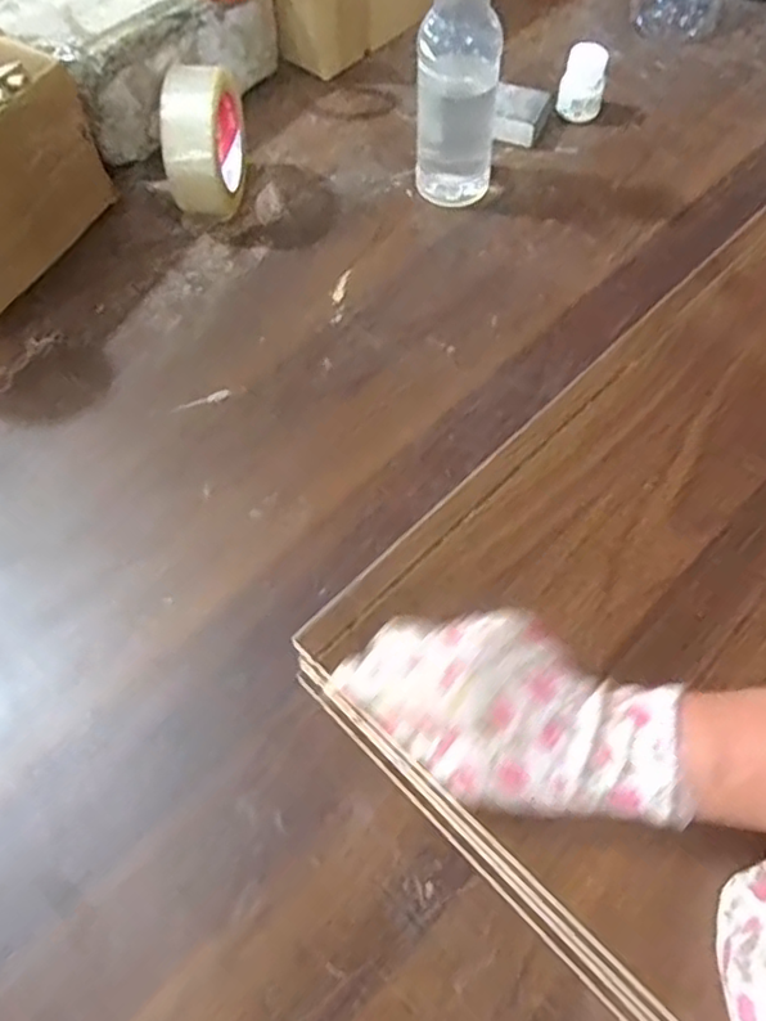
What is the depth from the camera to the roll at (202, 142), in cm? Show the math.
Opposite edges: (202, 65), (202, 215)
Physical size across the view: about 12.3 cm
Size in pixels = 215 - 65 = 150 px
Focal length: about 770 px
Depth = focal length * physical size / size in pixels = 770 * 12.3 / 150 = 63.1 cm
